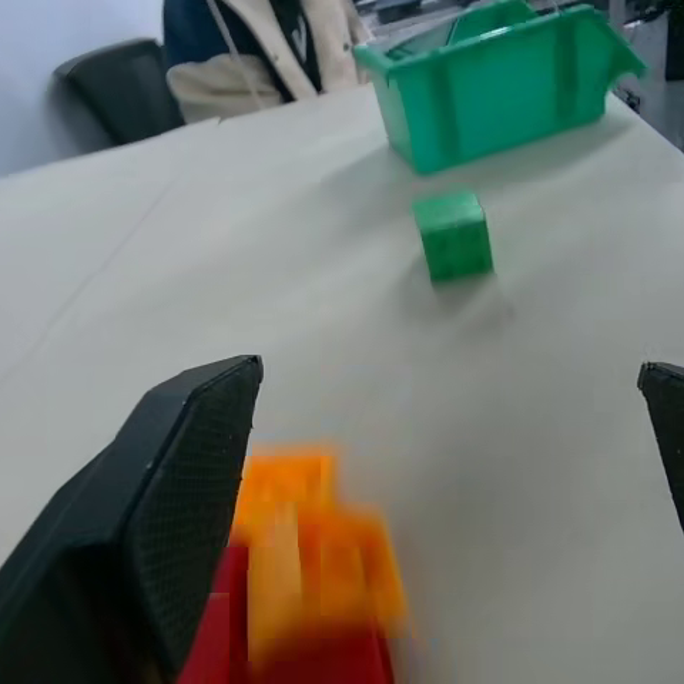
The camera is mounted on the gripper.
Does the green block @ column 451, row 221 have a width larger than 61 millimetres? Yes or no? No.
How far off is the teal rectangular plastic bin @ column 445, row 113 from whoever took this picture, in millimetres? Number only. 373
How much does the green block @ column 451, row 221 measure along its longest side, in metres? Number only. 0.045
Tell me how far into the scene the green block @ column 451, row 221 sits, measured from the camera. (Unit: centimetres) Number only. 27.3
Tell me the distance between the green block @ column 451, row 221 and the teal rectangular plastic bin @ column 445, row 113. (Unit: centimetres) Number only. 13.8
